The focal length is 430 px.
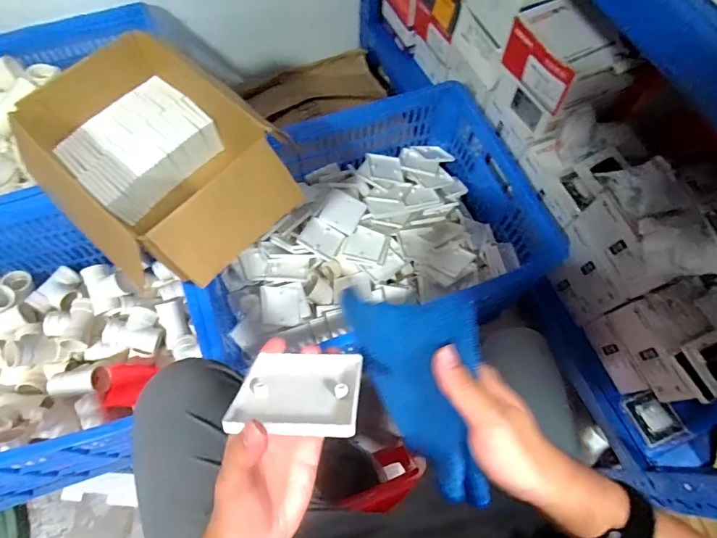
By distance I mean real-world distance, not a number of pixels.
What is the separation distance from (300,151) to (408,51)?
45.5cm

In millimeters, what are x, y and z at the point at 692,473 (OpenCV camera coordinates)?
(559, 342, 720)

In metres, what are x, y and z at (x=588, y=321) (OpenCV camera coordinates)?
(0.485, 0.111, 0.906)

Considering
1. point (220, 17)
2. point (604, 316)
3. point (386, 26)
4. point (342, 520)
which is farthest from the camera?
point (220, 17)

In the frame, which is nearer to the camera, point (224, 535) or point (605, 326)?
point (224, 535)

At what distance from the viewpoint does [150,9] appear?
1028 mm

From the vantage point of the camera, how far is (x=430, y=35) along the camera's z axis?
106.0 cm

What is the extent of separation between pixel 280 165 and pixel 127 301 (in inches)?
22.31

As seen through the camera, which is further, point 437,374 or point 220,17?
point 220,17

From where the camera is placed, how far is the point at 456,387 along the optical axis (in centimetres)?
28.7

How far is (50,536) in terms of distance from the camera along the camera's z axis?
0.944m

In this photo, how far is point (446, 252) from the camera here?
96.9 cm

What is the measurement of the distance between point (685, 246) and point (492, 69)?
0.506 metres

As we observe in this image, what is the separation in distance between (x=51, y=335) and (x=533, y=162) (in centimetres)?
108.1

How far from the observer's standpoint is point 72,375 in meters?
0.885

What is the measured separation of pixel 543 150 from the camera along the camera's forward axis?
86.7 centimetres

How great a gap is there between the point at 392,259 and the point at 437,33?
55.6 centimetres

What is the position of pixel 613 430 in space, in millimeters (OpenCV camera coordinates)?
(528, 334, 892)

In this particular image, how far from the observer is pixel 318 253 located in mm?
931

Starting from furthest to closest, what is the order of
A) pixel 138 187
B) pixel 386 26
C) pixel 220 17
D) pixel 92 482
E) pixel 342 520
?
pixel 220 17
pixel 386 26
pixel 92 482
pixel 138 187
pixel 342 520

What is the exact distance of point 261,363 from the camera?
0.343m

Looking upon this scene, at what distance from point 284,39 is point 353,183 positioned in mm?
704

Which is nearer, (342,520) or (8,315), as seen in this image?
(342,520)
